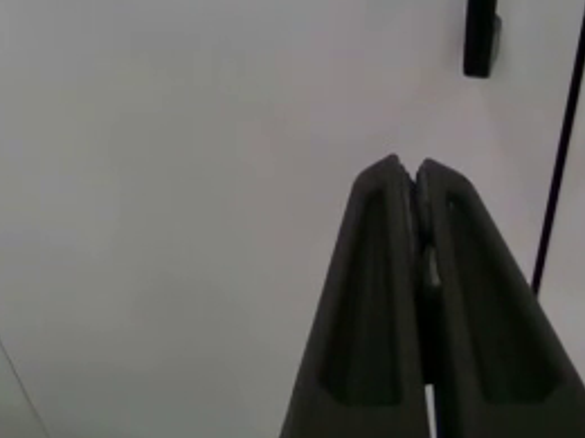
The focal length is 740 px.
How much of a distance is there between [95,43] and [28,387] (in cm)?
36.8

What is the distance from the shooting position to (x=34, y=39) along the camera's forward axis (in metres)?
0.367

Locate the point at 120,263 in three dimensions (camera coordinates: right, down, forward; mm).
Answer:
(-107, 28, 465)

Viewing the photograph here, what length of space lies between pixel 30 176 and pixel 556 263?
0.987ft

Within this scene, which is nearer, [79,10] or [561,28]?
[561,28]

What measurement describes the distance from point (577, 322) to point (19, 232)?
34.4 centimetres

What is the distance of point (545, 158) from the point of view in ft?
0.937

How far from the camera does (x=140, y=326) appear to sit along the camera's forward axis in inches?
19.79

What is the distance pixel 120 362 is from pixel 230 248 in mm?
180

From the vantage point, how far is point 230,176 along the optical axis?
0.379 m

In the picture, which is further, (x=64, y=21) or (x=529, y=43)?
(x=64, y=21)

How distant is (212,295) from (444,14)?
247 mm

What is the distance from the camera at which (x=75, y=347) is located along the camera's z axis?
0.548 metres

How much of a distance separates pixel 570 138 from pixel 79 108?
249 mm

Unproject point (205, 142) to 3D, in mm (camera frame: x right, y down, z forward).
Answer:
(-43, -39, 371)

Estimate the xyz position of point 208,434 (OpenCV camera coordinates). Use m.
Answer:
(-0.065, 0.169, 0.575)

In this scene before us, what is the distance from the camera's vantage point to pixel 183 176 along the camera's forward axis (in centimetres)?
39.3

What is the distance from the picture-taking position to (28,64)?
14.94 inches

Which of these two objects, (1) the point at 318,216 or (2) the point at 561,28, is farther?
(1) the point at 318,216

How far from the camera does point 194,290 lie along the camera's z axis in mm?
455

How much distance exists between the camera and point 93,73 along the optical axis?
36.8 centimetres
